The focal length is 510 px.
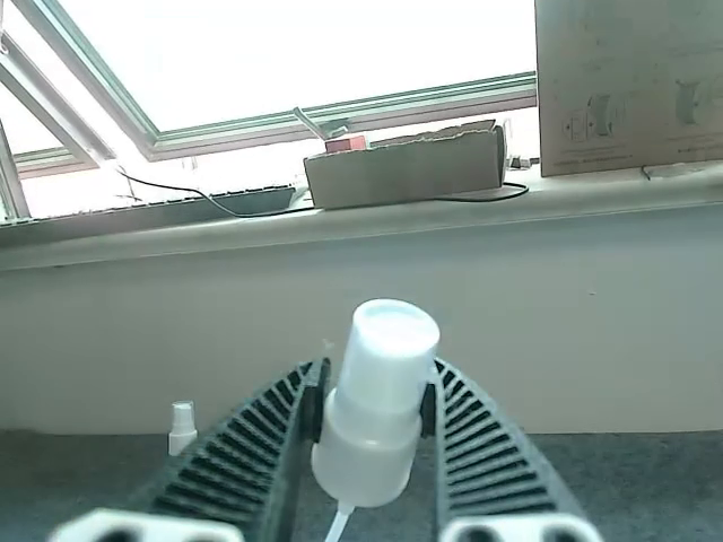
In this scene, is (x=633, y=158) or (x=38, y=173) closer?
(x=633, y=158)

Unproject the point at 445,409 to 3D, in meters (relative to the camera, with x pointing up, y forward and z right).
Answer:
(-0.030, 0.110, 0.015)

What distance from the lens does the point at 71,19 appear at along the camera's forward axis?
70.4 centimetres

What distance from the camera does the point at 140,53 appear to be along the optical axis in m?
0.744

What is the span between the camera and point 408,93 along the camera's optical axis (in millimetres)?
713

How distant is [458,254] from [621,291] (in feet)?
0.509

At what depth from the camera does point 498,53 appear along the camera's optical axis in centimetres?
67.2

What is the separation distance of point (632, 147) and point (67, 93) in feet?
2.467

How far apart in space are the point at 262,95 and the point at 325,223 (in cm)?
38.0

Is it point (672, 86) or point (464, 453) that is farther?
point (672, 86)

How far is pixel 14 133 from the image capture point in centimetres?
81.0

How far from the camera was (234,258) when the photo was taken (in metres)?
0.553

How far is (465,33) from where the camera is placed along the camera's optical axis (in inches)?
26.44

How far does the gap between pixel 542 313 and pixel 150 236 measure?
40.2 centimetres

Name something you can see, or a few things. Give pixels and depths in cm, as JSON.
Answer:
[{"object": "pale board", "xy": [627, 85], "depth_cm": 45.2}]

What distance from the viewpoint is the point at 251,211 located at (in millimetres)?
509

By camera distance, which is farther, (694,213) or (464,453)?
(694,213)

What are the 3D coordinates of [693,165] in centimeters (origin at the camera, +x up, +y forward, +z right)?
(9.2, 43.8, 27.3)
